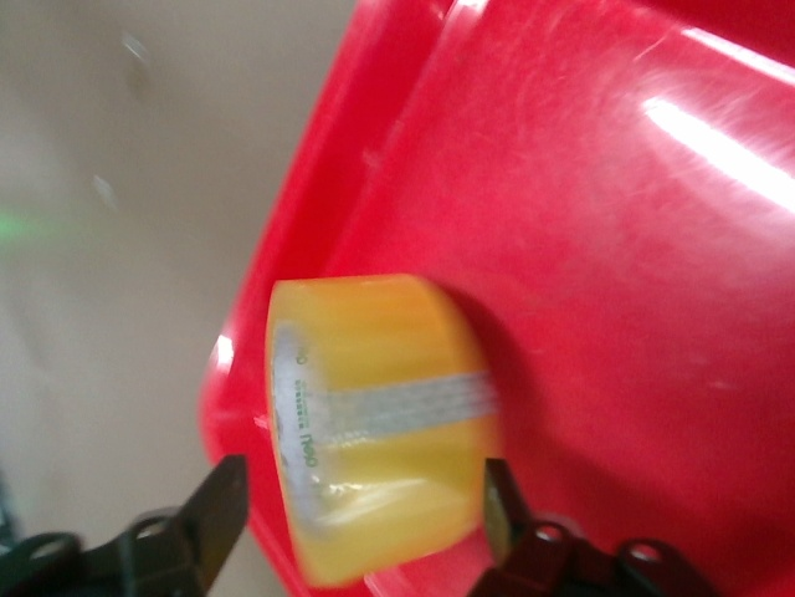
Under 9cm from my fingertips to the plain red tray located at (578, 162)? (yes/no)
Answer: no
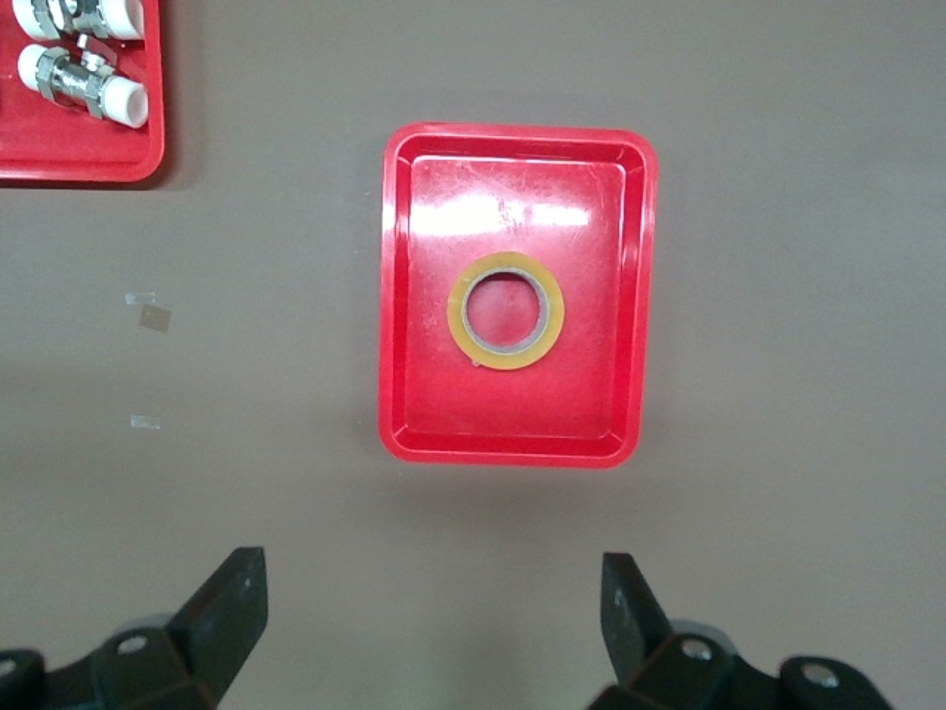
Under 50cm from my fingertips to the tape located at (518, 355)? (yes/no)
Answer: yes
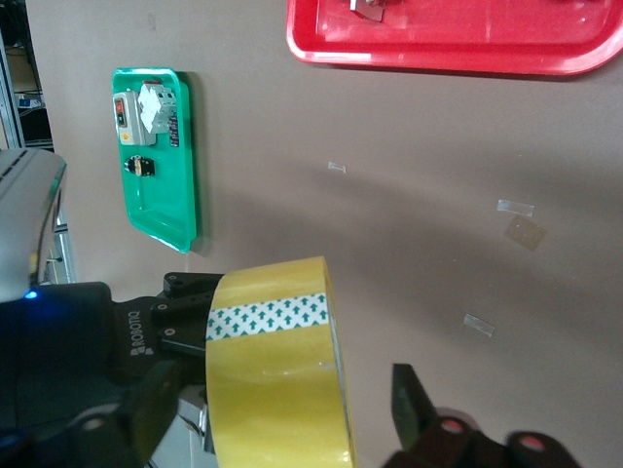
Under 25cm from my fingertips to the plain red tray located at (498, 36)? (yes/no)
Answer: no
